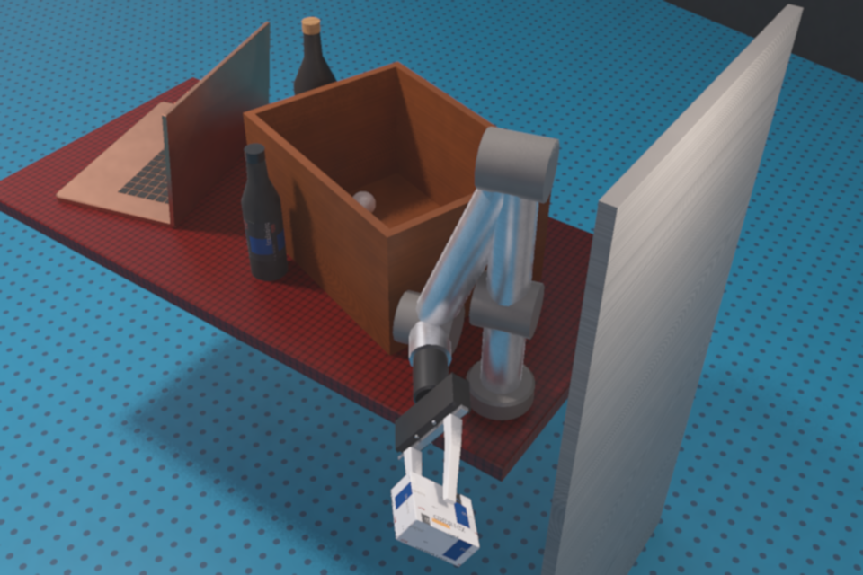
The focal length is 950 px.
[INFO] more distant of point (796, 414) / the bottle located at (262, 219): Point (796, 414)
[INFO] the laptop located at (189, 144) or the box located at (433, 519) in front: The box
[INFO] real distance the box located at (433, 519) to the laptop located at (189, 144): 0.84 m
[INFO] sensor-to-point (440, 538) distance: 1.04 m
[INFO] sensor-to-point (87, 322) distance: 2.41 m
